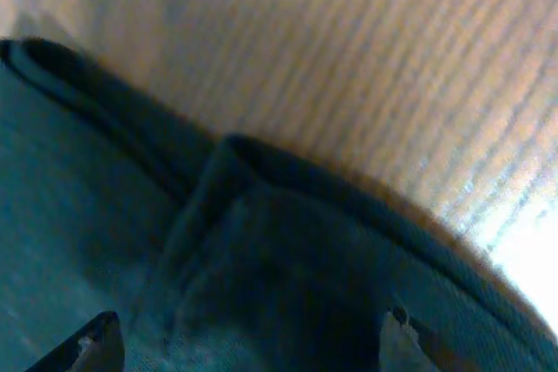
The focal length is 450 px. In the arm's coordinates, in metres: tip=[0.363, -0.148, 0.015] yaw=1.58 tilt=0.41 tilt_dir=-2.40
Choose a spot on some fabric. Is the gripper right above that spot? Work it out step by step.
Fabric: pixel (100, 213)
Where the gripper would land: (274, 304)
Offset right in the picture ~ -0.051 m
Offset up in the picture ~ 0.022 m
Picture right, in the arm's axes = (cos(yaw), sin(yaw)) = (cos(1.58), sin(1.58)) = (-0.009, 1.000)
Picture up, in the arm's axes = (-sin(yaw), cos(yaw)) = (-1.000, -0.009)
Move = offset right * picture right + offset up * picture up = -0.051 * (-0.009, 1.000) + 0.022 * (-1.000, -0.009) = (-0.022, -0.051) m
Target = tip + move = (0.363, -0.148) + (-0.022, -0.051) = (0.341, -0.199) m
Distance to move = sqrt((-0.022)**2 + (-0.051)**2) = 0.056 m
Lined up (within 0.02 m)? 0.056 >= 0.02, so no
